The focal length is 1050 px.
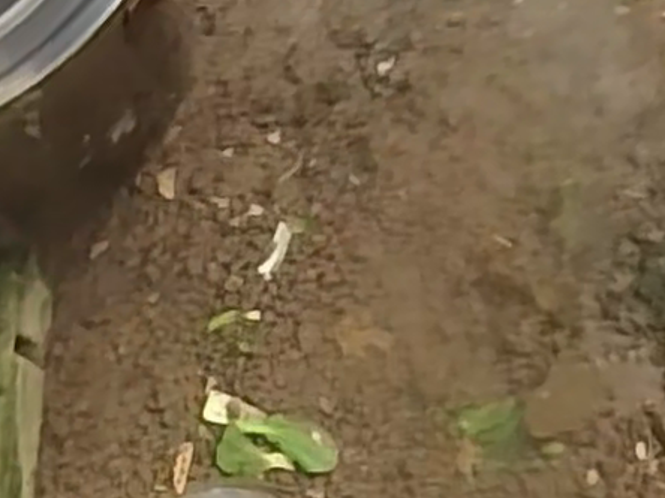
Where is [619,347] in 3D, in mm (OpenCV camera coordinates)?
(206, 71, 772)

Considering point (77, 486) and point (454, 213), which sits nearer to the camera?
point (77, 486)

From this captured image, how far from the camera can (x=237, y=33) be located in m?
0.823

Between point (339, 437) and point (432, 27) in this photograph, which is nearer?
point (339, 437)

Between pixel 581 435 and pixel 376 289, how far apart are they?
177mm

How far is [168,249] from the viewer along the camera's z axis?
764 millimetres

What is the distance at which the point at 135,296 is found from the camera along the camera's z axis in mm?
752

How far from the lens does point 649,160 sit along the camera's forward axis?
0.819 metres

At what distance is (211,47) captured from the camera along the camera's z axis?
2.671 ft

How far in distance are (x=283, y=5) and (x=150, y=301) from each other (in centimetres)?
26.3

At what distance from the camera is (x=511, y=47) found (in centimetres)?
84.2

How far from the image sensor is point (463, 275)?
77.8 cm

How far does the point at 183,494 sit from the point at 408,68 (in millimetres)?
371

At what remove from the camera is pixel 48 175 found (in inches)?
23.95

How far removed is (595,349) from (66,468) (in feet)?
1.261

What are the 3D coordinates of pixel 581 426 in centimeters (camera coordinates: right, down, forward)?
(17.4, 12.5, 74.7)

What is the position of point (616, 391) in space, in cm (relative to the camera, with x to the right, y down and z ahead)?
(20.0, 10.1, 75.9)

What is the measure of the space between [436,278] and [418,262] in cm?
1.8

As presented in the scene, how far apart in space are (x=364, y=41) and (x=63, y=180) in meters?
0.312

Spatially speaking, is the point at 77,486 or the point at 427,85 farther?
the point at 427,85

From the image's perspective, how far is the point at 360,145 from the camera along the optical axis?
802mm
